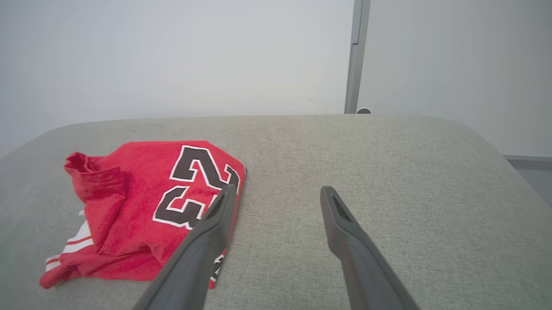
[request] What's the camera depth reading for the spot at pixel (131, 174)?
[reply] Around 23.9 cm.
[request] Judge whether the spot at pixel (492, 161) lies more than 50 cm away from the camera.
[reply] No
[request] What distance is the spot at pixel (275, 228) from the camera at?
[reply] The camera is 23.3 cm from the spot at pixel (275, 228).
[request] The spot at pixel (373, 131) — depth?
[reply] Maybe 36.9 cm.
[request] Camera-to-spot at pixel (149, 268) range?
[reply] Estimated at 20.7 cm.
[request] From where this photo was taken, how far away is the spot at pixel (236, 51)?
[reply] That's 57.7 cm.
[request] What's the camera depth reading for the spot at pixel (366, 45)?
[reply] Estimated at 57.7 cm.
